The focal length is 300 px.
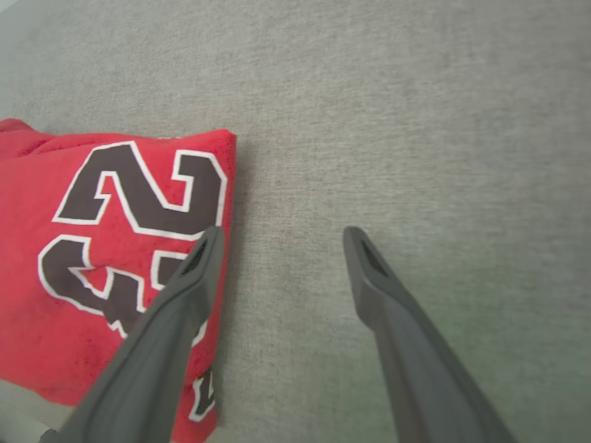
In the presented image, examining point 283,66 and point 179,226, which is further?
point 283,66

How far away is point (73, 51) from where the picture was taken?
0.827ft

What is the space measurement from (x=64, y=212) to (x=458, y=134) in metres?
0.182

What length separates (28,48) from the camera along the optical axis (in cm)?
29.9

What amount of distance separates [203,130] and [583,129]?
0.569 feet

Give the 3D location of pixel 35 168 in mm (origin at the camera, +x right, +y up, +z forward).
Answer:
(-144, 29, 156)

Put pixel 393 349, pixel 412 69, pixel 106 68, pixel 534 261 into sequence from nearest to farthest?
pixel 393 349 → pixel 534 261 → pixel 412 69 → pixel 106 68

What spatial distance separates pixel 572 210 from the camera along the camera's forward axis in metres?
0.112

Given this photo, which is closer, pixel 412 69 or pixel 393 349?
pixel 393 349

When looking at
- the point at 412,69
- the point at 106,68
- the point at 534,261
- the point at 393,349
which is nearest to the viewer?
the point at 393,349

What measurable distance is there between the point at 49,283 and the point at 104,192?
5.0cm

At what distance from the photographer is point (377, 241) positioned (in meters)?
0.130

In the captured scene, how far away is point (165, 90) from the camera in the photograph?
19.1 cm

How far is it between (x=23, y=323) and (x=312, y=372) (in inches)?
5.80

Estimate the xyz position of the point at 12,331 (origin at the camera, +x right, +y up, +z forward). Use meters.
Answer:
(-0.147, -0.057, 0.144)

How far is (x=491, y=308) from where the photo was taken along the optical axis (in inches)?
4.51

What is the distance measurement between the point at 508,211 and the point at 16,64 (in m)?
0.451

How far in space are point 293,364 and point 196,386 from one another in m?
0.044

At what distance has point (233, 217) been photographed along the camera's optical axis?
0.154m

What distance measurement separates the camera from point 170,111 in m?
0.184

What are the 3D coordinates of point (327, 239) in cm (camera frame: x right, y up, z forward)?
(1.4, -0.8, 13.7)

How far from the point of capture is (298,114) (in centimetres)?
15.4
